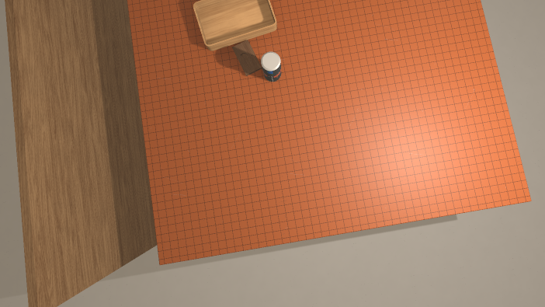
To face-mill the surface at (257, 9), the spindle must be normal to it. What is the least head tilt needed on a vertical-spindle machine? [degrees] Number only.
0
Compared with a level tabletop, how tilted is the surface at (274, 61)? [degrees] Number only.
1
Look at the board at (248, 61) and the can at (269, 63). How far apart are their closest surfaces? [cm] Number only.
0.9
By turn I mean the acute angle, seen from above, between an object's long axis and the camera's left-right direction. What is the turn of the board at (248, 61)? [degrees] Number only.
64
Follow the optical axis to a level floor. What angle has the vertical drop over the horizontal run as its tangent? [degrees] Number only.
87
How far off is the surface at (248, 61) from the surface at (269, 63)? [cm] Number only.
15.4
